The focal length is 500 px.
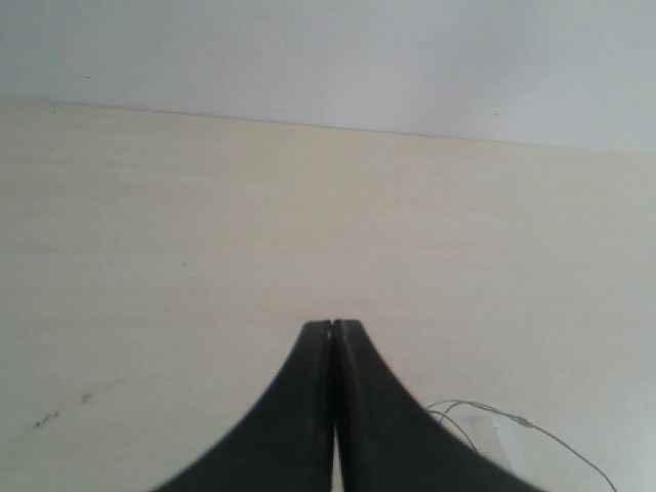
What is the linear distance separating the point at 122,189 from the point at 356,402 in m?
0.472

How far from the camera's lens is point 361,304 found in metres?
0.461

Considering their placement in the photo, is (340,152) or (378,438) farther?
(340,152)

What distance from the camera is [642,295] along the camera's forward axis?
1.844 feet

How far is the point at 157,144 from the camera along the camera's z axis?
22.37 inches

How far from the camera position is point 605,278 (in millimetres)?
571

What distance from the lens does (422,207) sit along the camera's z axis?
23.38 inches

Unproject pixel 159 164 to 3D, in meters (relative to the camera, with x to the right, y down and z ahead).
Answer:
(-0.179, -0.063, 0.543)

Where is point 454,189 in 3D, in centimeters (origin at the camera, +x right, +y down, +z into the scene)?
(16.2, -4.3, 63.8)

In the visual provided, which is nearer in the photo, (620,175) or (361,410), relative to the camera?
(361,410)

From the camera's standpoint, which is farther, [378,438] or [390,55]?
[390,55]

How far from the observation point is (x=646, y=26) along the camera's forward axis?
64.8cm

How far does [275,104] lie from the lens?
0.636 metres

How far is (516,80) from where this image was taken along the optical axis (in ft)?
2.219

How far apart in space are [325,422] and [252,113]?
0.592 metres

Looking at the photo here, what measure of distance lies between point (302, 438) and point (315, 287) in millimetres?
394

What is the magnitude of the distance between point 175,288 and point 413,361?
210 mm

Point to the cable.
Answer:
[522, 421]
